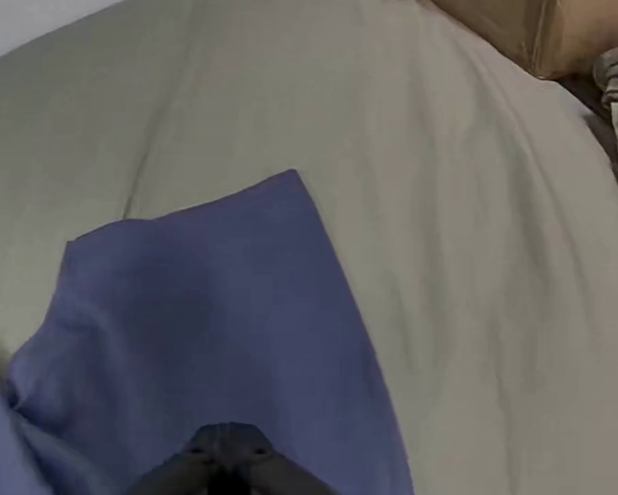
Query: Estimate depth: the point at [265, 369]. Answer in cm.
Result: 18.2 cm
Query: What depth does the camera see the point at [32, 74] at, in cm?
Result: 45.9 cm
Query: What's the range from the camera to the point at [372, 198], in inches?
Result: 9.6 in
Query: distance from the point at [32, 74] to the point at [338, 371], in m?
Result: 0.613 m
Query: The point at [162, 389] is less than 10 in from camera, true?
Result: yep
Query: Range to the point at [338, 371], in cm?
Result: 18.2 cm
